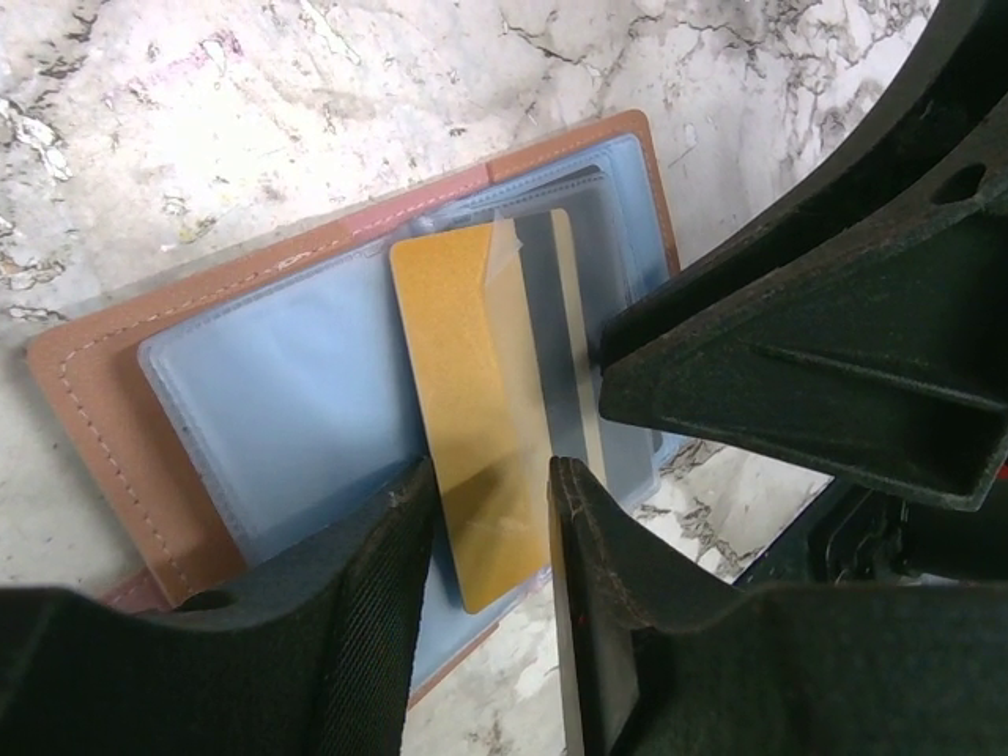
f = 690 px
depth to the yellow-gold credit card (cm): 15.2
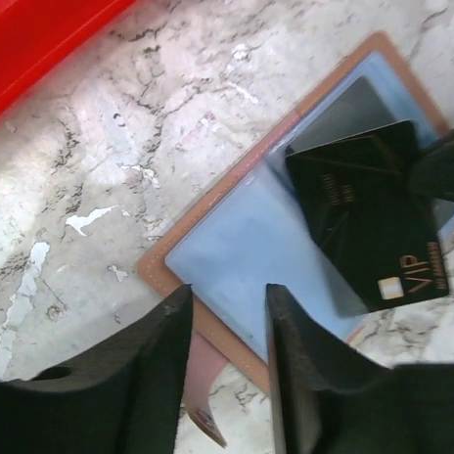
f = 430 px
depth to the card holder (cm): 19.2
